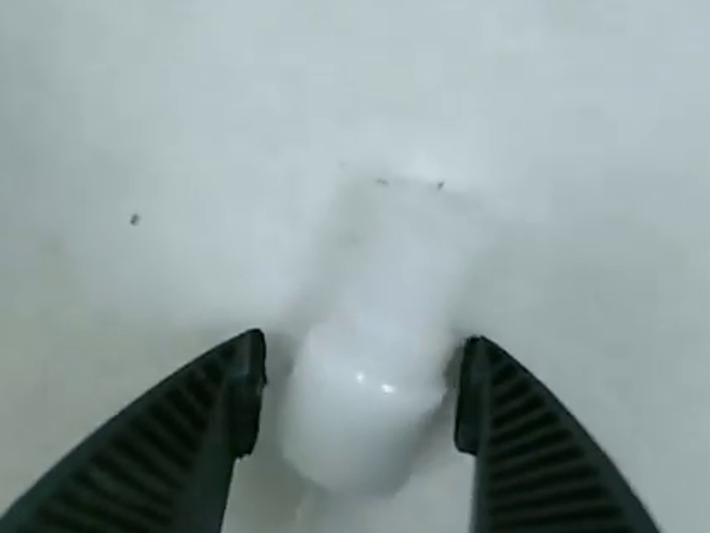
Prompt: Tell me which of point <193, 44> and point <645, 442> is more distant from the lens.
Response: Point <645, 442> is the farther one.

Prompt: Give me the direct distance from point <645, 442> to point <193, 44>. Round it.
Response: Best guess: 11cm.

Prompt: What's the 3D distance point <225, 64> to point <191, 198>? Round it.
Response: Estimated: 2cm.

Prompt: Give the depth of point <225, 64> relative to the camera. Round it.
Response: 12cm or so.

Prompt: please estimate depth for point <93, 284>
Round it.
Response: Close to 13cm.

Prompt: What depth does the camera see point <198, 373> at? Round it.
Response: That's 12cm.

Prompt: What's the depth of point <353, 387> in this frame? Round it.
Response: It's about 13cm away.

